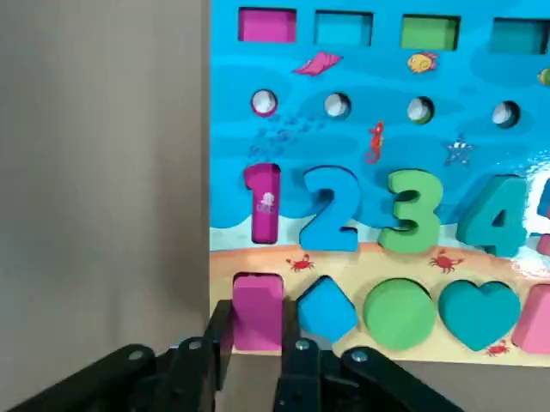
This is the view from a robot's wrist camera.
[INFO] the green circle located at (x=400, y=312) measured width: 4 cm
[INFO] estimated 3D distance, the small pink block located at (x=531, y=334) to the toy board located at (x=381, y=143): 13 cm
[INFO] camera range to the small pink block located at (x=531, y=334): 17 cm
